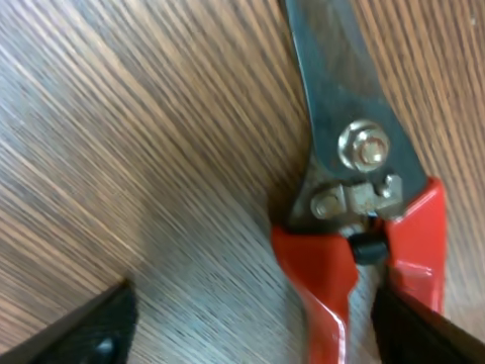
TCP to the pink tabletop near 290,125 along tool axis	no pink tabletop in this image
